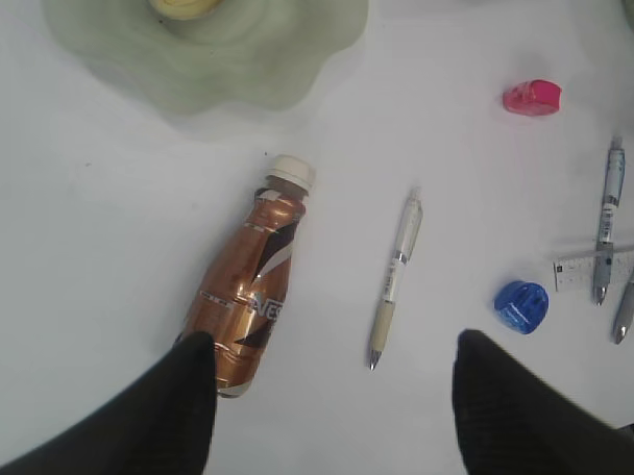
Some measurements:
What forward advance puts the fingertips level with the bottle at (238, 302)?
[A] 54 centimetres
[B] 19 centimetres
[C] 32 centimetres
B
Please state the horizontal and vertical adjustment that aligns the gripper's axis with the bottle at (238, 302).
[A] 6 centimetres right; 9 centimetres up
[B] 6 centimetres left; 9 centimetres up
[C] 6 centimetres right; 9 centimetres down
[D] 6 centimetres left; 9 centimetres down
D
